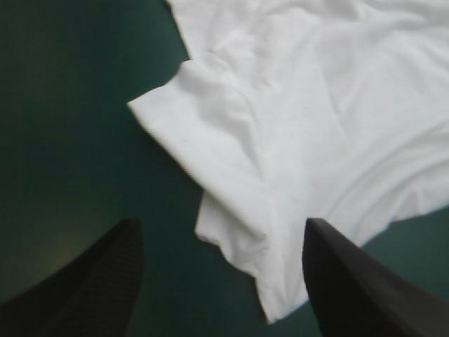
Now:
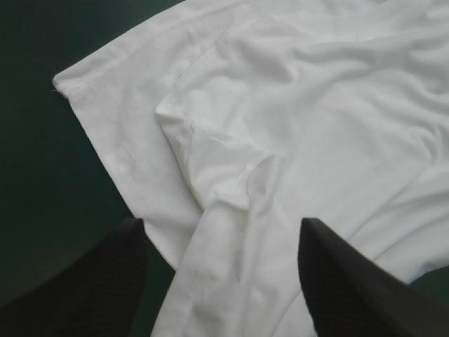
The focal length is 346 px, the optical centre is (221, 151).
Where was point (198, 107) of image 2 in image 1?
[275, 28]
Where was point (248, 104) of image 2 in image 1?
[317, 33]
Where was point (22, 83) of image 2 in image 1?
out of view
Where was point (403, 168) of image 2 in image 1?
[444, 108]
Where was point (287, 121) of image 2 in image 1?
[350, 52]
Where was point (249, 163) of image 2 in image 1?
[311, 81]
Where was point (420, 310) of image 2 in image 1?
on the gripper
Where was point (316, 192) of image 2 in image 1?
[366, 114]
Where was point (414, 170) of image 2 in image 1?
out of view
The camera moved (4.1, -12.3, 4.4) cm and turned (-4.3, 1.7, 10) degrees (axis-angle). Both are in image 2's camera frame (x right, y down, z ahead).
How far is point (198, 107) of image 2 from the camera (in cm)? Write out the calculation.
In image 1: (275, 28)
Lens distortion: small
Without the rotation = (275, 28) rotated by (4.3, -1.7, -10) degrees = (241, -8)
Parallax in y = -8 − 107 = -115 px
Pixels from centre = -8 − 151 = -159 px
Depth = (focal length × move down − pixels from centre × move ahead) ÷ parallax = (346 × (-12.3) − (-159) × 4.4) ÷ (-115) = (-4255.8 − (-699.6)) ÷ (-115) = -3556.2 ÷ (-115) = 30.9 cm
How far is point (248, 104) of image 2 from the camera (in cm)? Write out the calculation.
In image 1: (317, 33)
Lens distortion: small
Without the rotation = (317, 33) rotated by (4.3, -1.7, -10) degrees = (284, -10)
Parallax in y = -10 − 104 = -114 px
Pixels from centre = -10 − 151 = -161 px
Depth = (focal length × move down − pixels from centre × move ahead) ÷ parallax = (346 × (-12.3) − (-161) × 4.4) ÷ (-114) = (-4255.8 − (-708.4)) ÷ (-114) = -3547.4 ÷ (-114) = 31.1 cm
